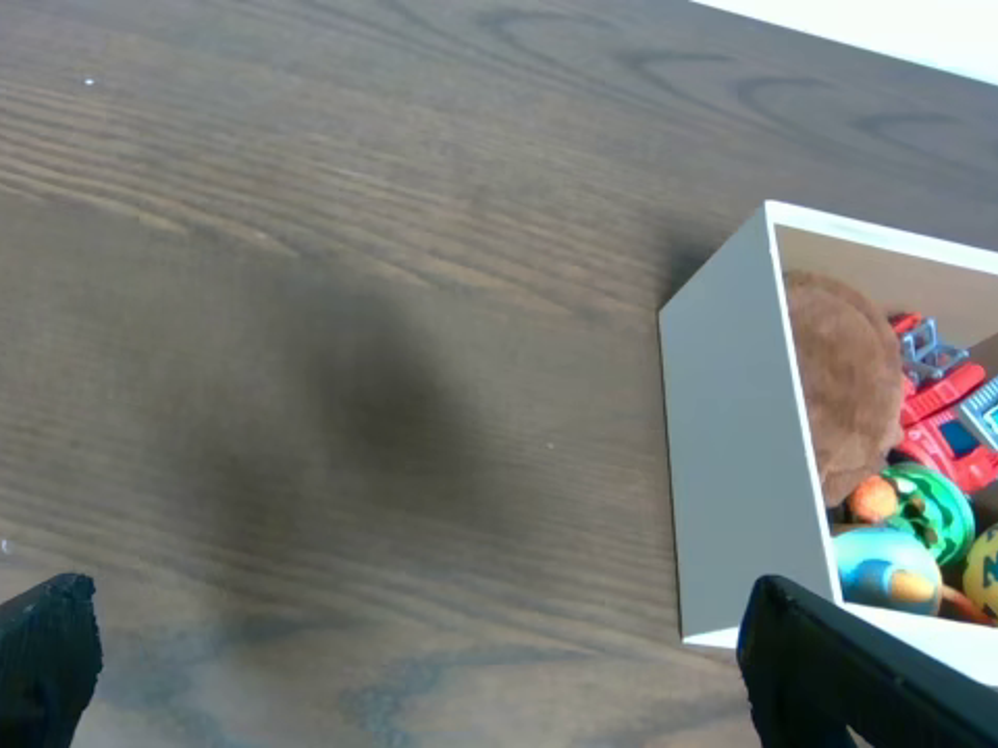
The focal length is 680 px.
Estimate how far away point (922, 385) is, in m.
0.341
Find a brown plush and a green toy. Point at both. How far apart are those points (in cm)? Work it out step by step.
Brown plush: at (847, 343), depth ~ 30.2 cm
Green toy: at (934, 512), depth ~ 31.1 cm
Difference across the image ~ 9.1 cm
Depth difference = 31.1 - 30.2 = 0.9 cm
Distance = sqrt(difference across the image**2 + depth difference**2) = sqrt(9.1**2 + 0.9**2) = 9.1 cm
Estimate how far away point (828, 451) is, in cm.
30.6
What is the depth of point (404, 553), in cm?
31.0
